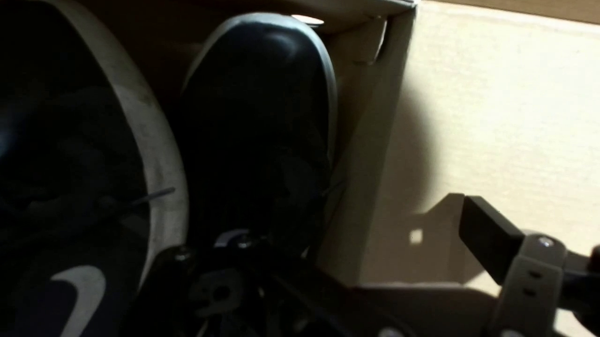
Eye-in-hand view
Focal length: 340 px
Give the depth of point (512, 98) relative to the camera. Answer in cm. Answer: It's roughly 15.9 centimeters from the lens.
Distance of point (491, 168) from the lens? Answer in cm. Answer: About 16.5 centimeters from the camera.
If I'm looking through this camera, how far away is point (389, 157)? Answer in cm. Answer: About 16.9 centimeters.
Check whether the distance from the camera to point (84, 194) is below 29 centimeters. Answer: Yes
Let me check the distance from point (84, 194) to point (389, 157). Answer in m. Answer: Roughly 0.154 meters.
